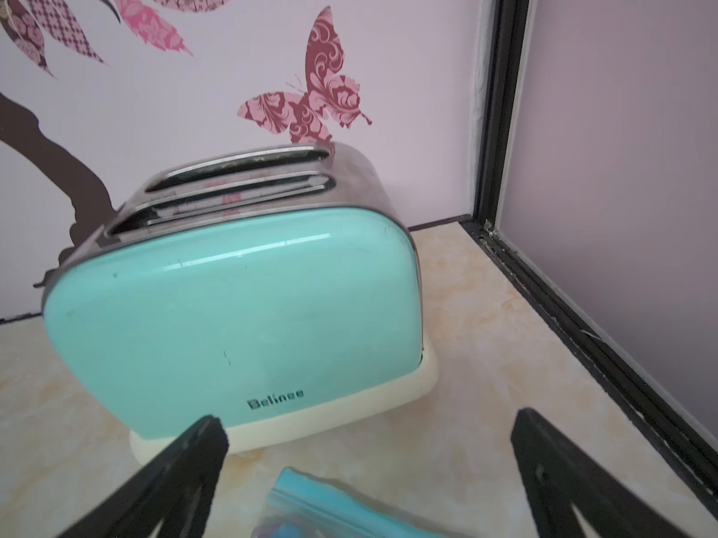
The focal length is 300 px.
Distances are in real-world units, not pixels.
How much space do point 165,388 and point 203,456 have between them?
16.6cm

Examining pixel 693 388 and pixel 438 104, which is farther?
pixel 438 104

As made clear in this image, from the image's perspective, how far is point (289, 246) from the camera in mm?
185

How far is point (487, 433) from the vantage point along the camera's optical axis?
0.259m

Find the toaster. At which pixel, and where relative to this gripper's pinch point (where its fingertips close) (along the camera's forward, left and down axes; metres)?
(228, 317), offset (0.103, 0.088, -0.019)

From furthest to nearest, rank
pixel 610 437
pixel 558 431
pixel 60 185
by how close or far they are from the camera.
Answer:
pixel 60 185 > pixel 610 437 > pixel 558 431

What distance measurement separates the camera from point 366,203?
0.198m

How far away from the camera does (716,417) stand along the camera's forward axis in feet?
0.852

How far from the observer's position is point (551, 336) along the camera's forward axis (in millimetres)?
321

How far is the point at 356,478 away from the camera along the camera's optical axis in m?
0.248

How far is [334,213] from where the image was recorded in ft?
0.620

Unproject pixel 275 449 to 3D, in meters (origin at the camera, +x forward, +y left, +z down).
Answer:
(0.275, 0.073, 0.149)

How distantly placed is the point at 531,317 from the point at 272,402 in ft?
0.947

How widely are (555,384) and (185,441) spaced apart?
0.310 m

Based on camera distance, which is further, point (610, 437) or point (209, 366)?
point (610, 437)

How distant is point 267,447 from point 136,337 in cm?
14.7

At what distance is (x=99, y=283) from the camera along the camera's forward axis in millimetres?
181

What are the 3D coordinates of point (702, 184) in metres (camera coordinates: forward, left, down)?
(0.240, -0.288, -0.066)
